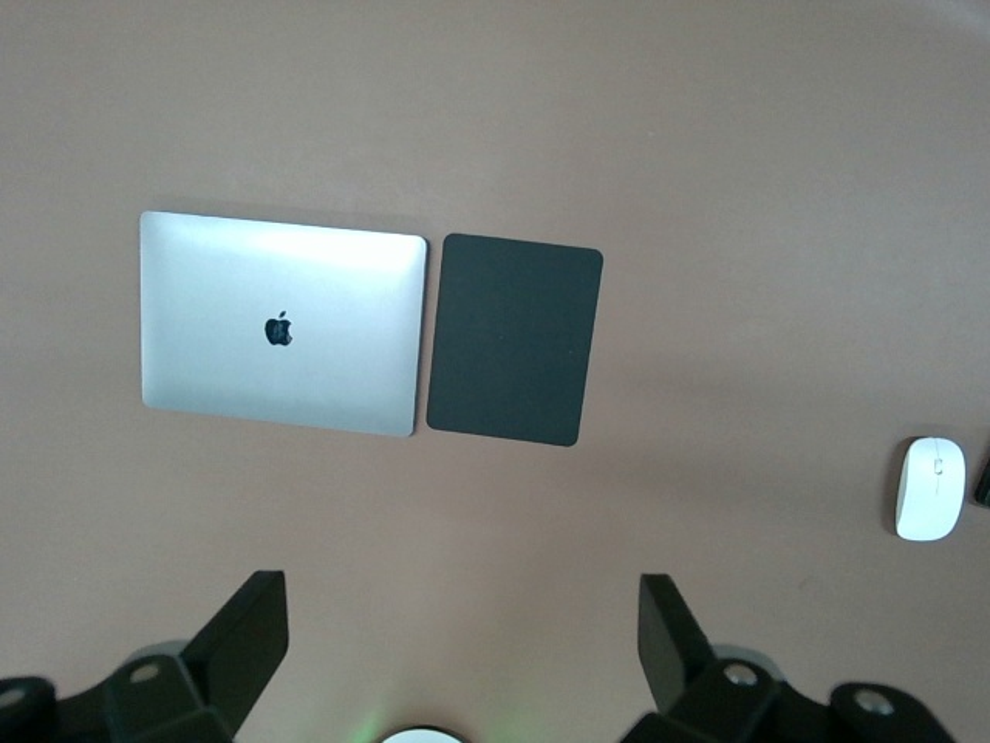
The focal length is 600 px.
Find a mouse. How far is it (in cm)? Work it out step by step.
Location: (933, 475)
Edge pixels: (924, 540), (939, 438)
Size in the image = sqrt((939 - 924)**2 + (540 - 438)**2) = 103 px
True size ~ 11.1 cm
Depth = focal length * true size / size in the image = 600 * 11.1 / 103 = 64.7 cm
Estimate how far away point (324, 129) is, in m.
0.603
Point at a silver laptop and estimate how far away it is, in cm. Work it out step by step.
Location: (286, 324)
Edge pixels: (142, 311), (419, 337)
Size in the image = sqrt((419 - 142)**2 + (337 - 311)**2) = 278 px
True size ~ 30.4 cm
Depth = focal length * true size / size in the image = 600 * 30.4 / 278 = 65.6 cm
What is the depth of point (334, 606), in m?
0.695
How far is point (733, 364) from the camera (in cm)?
62.1
